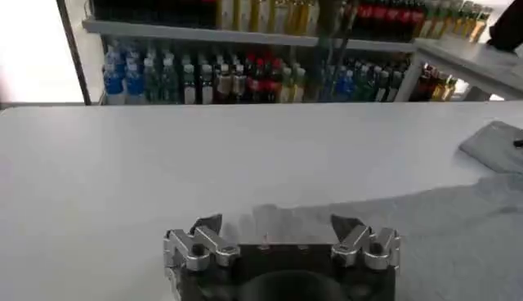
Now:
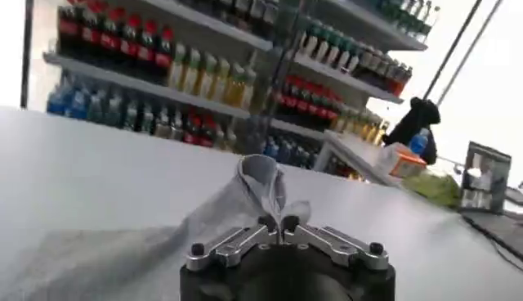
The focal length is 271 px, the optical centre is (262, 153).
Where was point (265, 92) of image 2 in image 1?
[337, 7]
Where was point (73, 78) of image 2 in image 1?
[116, 43]
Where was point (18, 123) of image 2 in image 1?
[126, 131]
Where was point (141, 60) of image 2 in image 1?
[184, 0]
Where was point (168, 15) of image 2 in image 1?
out of view
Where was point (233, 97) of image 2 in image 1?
[296, 22]
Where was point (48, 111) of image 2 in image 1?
[107, 89]
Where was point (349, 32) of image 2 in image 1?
out of view
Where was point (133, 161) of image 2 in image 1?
[283, 152]
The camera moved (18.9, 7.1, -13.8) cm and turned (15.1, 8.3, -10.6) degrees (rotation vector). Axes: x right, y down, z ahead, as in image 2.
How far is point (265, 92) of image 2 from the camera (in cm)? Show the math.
In image 1: (337, 7)
Lens distortion: small
Corrected for the turn = (337, 7) rotated by (-15.1, -8.3, 10.6) degrees = (308, 103)
Shift in x = 308 - 265 = 43 px
Pixels from centre = 308 - 262 = 46 px
Depth = (focal length * move right - pixels from centre * move ahead) / shift = (271 * 18.9 - 46 * (-13.8)) / 43 = (5121.9 - (-634.8)) / 43 = 5756.7 / 43 = 133.9 cm
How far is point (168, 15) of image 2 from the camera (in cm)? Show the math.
In image 1: out of view, so can't triangulate
Depth: about 139.2 cm
